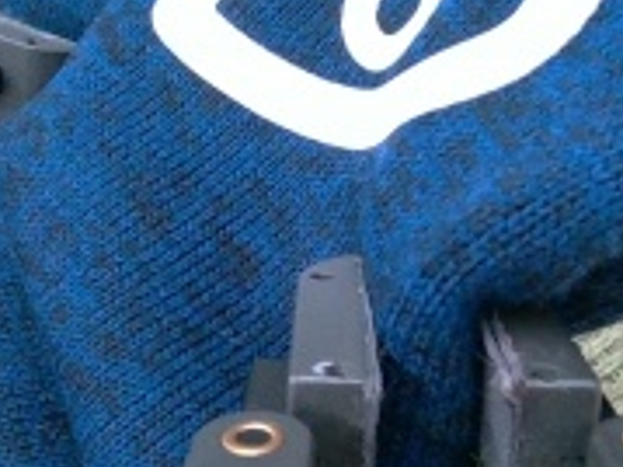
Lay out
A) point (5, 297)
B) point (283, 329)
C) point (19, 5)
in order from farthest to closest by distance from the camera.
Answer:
point (19, 5) → point (5, 297) → point (283, 329)

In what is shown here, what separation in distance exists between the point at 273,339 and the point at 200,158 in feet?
0.105

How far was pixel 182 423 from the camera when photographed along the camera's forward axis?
4.08 inches

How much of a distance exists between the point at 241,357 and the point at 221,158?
0.031m

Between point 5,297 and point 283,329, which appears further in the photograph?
point 5,297

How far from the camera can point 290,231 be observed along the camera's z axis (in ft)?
0.345

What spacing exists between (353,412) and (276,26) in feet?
0.239

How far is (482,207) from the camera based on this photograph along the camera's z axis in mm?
78

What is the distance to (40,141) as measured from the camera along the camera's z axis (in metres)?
0.155

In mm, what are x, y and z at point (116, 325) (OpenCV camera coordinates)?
(-28, 14, 111)

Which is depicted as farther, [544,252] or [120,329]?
[120,329]

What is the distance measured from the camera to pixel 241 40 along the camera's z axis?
12.3cm

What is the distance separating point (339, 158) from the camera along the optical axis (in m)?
0.103

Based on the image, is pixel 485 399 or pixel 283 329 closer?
pixel 485 399

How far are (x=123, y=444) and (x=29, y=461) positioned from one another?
1.2cm

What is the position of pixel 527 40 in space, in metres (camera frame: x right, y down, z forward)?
(0.025, -0.023, 0.088)

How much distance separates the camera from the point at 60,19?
192 millimetres

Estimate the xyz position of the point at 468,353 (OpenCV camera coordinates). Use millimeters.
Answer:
(17, 13, 83)

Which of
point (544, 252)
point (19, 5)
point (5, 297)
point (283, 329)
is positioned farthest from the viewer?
point (19, 5)

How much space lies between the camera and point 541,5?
9.0 cm

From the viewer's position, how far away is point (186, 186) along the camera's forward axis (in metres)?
0.118

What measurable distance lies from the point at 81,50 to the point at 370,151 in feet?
0.279
